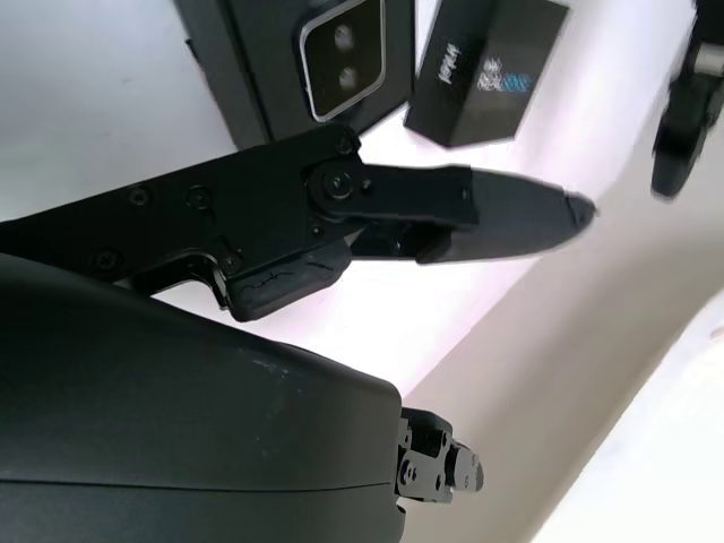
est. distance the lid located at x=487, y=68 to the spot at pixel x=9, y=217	23.9 centimeters
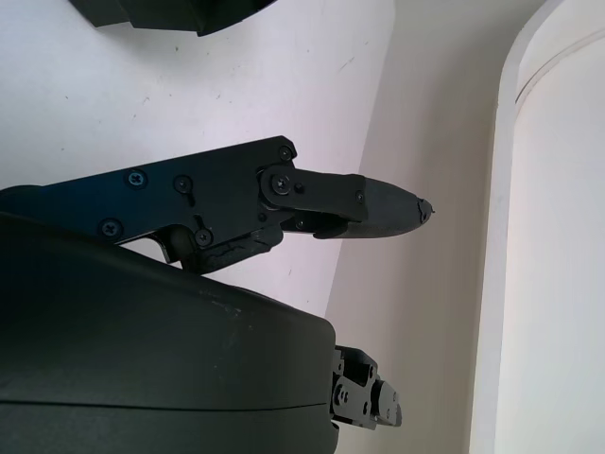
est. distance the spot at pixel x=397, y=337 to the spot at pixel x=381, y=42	68.1 centimeters
